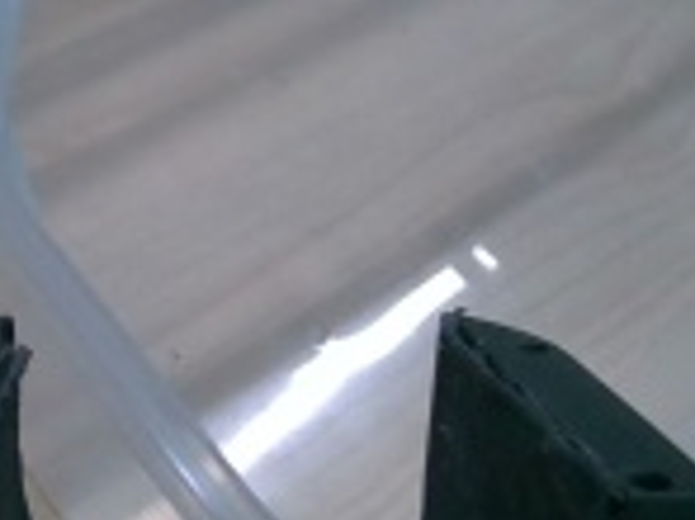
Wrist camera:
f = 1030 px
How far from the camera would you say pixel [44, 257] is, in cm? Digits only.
12.9
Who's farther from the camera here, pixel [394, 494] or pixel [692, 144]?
pixel [692, 144]
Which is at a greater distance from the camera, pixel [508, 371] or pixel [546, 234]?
pixel [546, 234]
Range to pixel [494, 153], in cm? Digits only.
29.1
